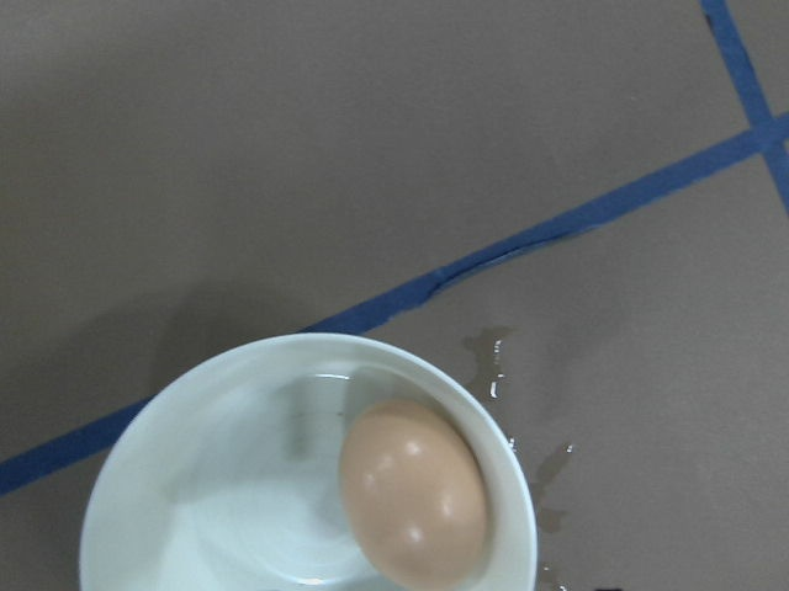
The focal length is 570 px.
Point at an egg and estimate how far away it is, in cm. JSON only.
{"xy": [412, 486], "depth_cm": 16.9}
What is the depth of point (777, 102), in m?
0.22
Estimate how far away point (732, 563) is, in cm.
21.8
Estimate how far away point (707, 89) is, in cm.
21.7
